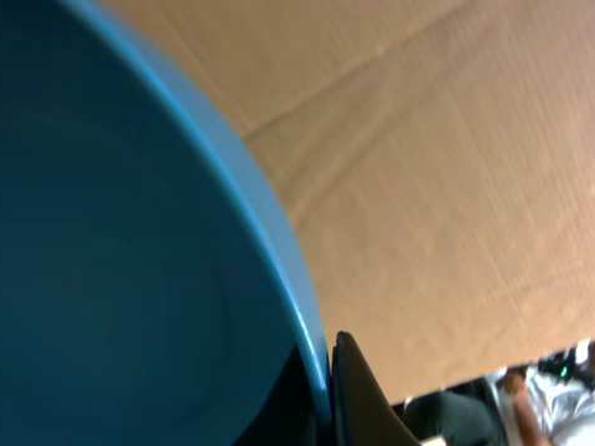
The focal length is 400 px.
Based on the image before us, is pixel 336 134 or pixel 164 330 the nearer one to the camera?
pixel 164 330

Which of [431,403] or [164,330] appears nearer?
[164,330]

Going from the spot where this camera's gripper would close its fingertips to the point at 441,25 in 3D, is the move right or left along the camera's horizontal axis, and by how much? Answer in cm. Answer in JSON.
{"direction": "right", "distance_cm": 10.7}

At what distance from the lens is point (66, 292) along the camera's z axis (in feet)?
0.461

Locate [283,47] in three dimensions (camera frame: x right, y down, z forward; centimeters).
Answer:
(-1.1, -14.0, 32.1)

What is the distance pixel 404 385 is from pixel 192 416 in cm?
44.4

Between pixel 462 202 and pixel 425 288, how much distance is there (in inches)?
4.28

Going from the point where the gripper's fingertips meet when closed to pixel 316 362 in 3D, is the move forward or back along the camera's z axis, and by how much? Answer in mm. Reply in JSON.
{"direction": "back", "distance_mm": 25}

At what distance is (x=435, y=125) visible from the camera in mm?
341

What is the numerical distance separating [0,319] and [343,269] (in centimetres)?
32.3

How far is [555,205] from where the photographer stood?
14.45 inches

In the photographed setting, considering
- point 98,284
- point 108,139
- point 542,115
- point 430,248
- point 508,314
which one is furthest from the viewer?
point 508,314

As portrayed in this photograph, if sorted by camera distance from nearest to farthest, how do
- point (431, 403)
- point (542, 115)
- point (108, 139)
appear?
1. point (108, 139)
2. point (542, 115)
3. point (431, 403)

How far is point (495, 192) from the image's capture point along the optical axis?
14.45 inches

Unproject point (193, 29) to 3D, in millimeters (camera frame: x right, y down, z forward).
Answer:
(-82, -154, 321)

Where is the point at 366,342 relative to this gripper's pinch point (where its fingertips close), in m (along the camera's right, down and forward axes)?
(0.080, 0.111, 0.392)

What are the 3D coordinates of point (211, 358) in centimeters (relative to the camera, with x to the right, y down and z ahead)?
(-2.8, 4.5, 13.5)

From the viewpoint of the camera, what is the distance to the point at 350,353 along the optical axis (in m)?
0.082

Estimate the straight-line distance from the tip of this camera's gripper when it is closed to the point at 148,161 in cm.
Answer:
7.2

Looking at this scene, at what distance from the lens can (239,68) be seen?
13.12 inches

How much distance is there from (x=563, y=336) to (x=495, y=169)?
0.244 m

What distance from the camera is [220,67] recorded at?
334mm

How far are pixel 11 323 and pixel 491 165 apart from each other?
357 millimetres

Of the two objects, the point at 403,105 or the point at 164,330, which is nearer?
the point at 164,330

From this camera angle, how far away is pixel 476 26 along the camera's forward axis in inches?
11.74

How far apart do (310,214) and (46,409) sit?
278 mm

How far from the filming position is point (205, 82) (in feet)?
1.123
